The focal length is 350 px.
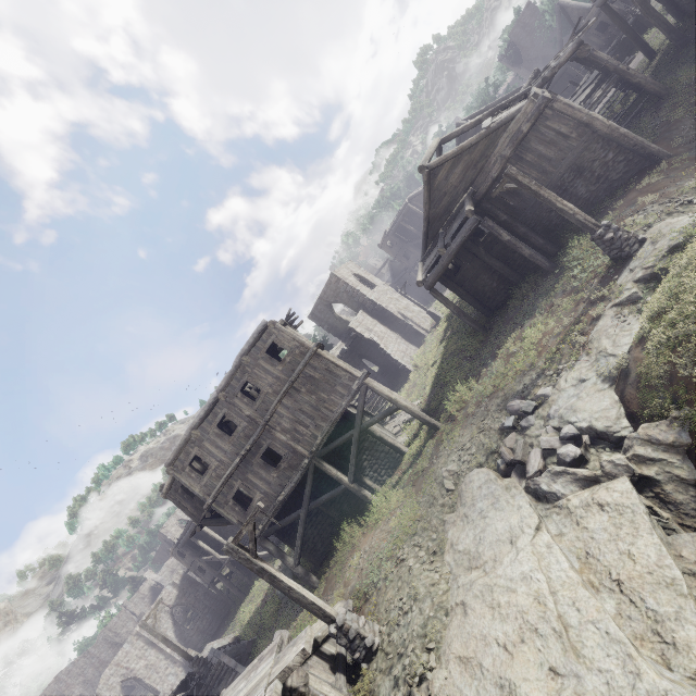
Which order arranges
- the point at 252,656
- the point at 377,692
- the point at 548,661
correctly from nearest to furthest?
the point at 548,661 → the point at 377,692 → the point at 252,656

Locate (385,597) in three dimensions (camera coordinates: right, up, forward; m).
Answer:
(1.12, -7.43, 10.36)

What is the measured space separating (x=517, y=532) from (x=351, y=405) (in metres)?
16.2

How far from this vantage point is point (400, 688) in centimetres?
737

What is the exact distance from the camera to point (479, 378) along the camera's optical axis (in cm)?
1631

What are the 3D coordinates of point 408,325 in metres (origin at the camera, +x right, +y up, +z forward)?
(5.97, 2.20, 34.41)

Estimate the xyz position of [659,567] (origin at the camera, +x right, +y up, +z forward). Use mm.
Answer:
(4956, -3485, 5535)

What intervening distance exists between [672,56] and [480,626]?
30351 millimetres

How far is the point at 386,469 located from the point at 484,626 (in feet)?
41.5

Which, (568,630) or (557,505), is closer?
(568,630)

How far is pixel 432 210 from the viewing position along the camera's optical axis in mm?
19141

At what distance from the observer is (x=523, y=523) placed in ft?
25.6

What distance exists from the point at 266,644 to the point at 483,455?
51.8ft

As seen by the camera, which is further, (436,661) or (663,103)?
(663,103)

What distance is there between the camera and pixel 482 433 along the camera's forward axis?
41.5 ft

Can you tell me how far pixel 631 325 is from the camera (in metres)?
9.59

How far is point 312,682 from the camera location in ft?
19.3

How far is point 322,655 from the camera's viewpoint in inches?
373

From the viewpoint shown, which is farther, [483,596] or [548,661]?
[483,596]

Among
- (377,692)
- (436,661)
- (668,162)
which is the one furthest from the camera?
(668,162)

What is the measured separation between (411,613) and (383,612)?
1572 mm

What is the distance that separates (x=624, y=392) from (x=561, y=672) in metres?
6.32

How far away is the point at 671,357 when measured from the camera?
7.18m
